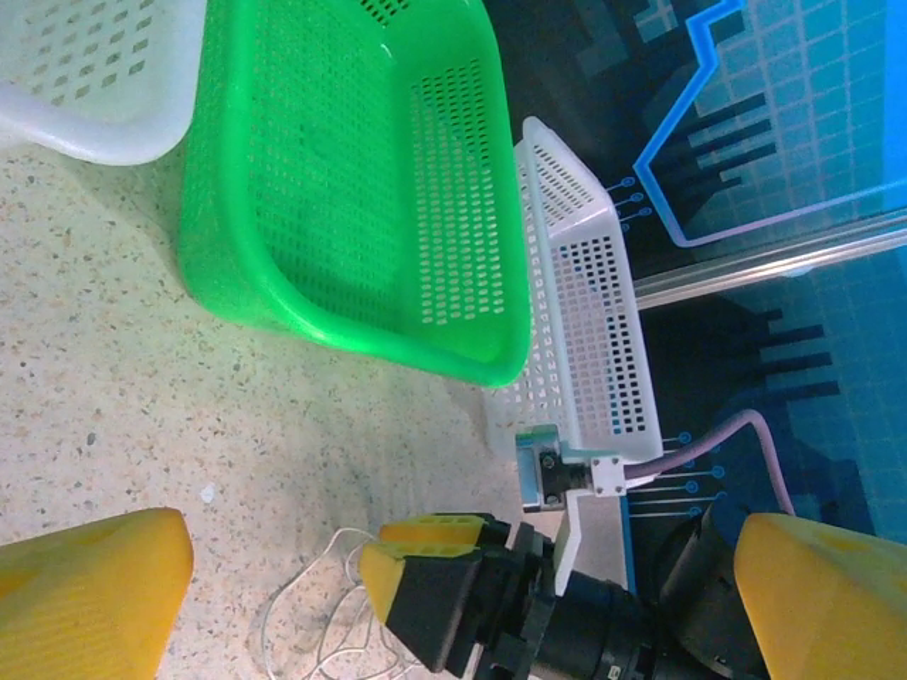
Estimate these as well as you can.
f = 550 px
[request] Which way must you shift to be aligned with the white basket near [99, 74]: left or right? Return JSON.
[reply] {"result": "left"}
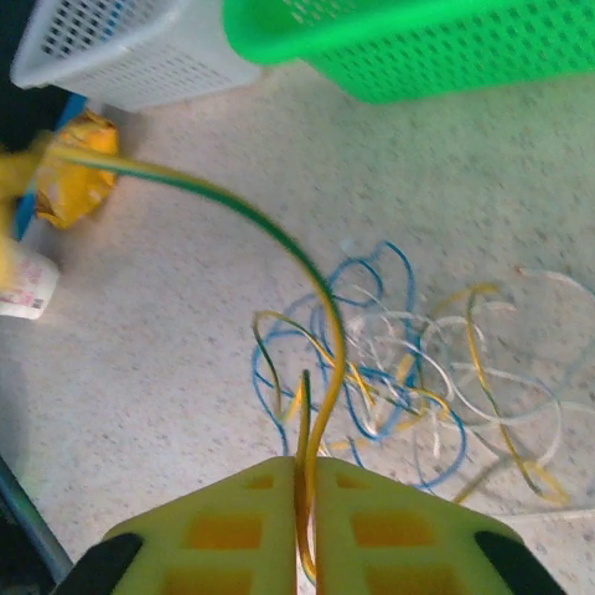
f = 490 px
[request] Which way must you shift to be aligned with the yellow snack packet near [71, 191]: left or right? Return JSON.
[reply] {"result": "left"}
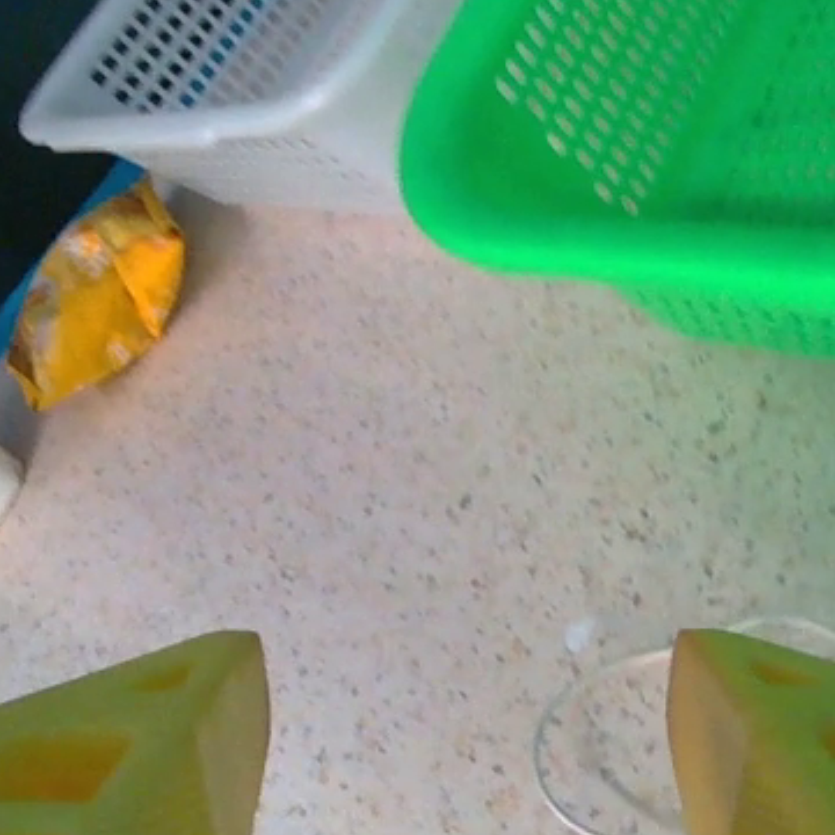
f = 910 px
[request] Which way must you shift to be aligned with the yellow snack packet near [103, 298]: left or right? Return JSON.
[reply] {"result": "left"}
